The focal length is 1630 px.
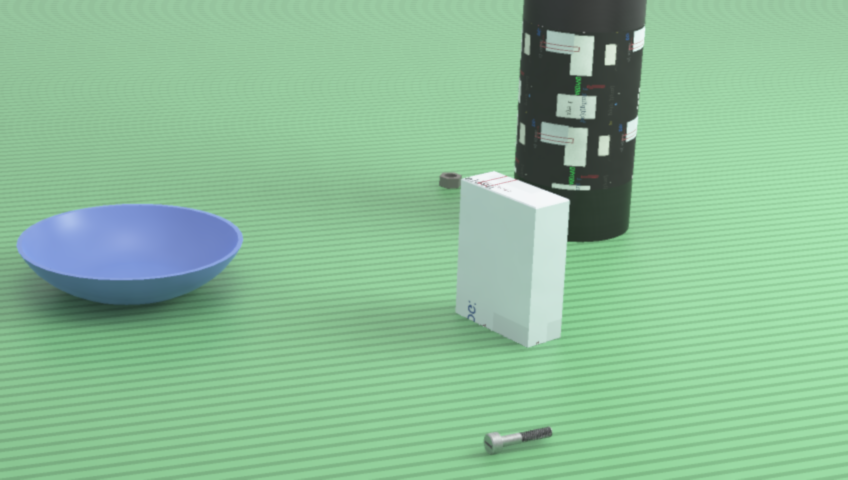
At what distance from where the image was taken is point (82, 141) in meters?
1.380

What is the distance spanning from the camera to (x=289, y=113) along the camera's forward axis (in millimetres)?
1484

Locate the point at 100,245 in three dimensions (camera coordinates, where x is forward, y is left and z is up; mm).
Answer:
(1112, 221, -4)

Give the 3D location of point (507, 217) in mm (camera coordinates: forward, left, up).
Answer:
(990, -51, 14)

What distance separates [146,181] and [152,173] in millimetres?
21

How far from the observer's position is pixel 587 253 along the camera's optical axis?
1.162m

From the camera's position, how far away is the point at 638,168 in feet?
4.460

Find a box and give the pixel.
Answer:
(511,258)

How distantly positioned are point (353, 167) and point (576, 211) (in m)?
0.236

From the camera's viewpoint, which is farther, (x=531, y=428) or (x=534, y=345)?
(x=534, y=345)

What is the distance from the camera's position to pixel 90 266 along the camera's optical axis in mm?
1095

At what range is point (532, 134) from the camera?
46.16 inches

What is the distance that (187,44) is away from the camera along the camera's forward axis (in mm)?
1726

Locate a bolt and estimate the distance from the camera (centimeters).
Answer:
(499, 441), 86.0 centimeters

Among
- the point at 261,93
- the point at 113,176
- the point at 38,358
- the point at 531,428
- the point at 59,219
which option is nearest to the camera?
the point at 531,428

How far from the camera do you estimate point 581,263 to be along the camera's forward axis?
44.97 inches

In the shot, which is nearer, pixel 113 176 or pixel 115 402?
pixel 115 402

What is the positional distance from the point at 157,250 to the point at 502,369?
0.281m

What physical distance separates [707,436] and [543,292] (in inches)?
5.90
